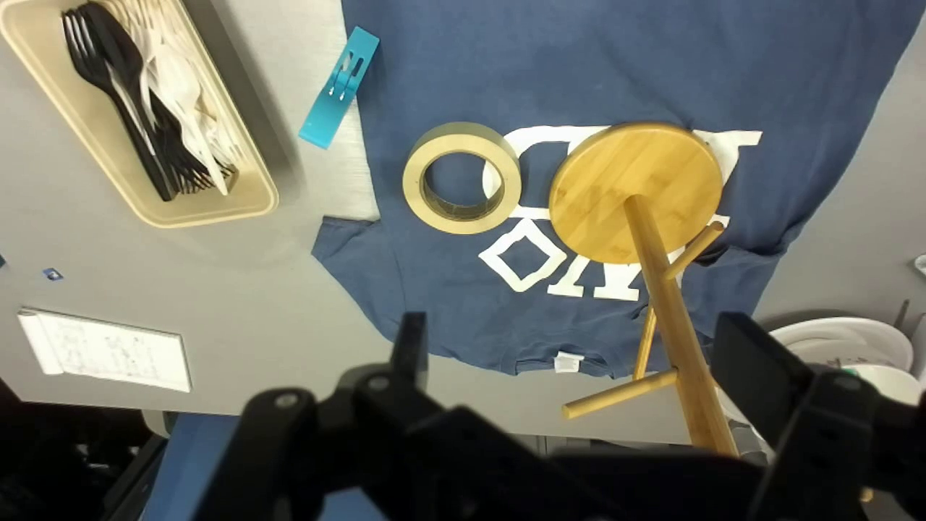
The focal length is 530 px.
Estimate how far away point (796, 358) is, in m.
0.13
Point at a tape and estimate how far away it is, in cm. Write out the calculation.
Position in the image: (467, 138)
Edge pixels: (403, 178), (520, 178)
Apparent size = 520 - 403 = 117 px
Physical size: about 11.2 cm
Distance = focal length * physical size / apparent size = 530 * 11.2 / 117 = 50.7 cm
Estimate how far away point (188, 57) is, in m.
0.45
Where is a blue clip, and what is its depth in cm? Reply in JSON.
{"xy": [336, 96], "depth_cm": 39.5}
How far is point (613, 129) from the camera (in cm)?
47.2
